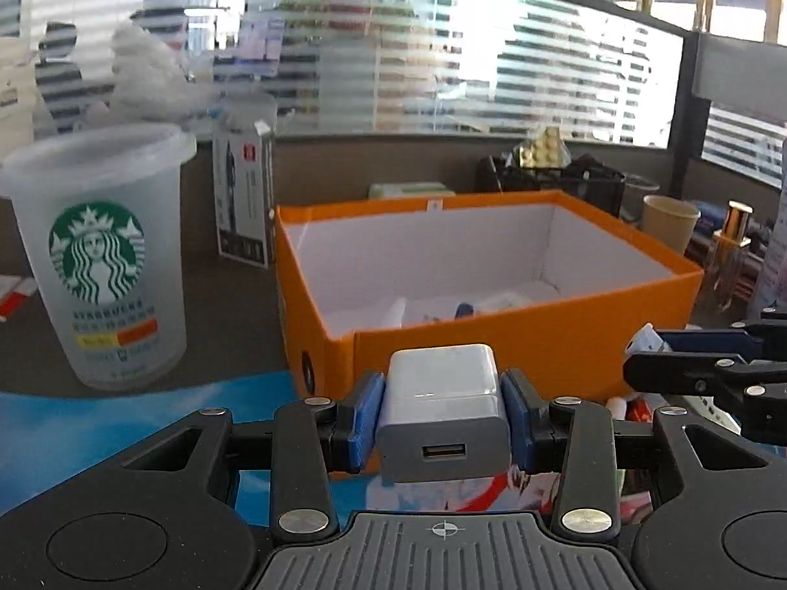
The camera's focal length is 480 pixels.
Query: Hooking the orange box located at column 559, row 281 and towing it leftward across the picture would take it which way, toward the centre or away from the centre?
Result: toward the centre
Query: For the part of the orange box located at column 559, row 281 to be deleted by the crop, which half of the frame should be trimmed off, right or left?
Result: right
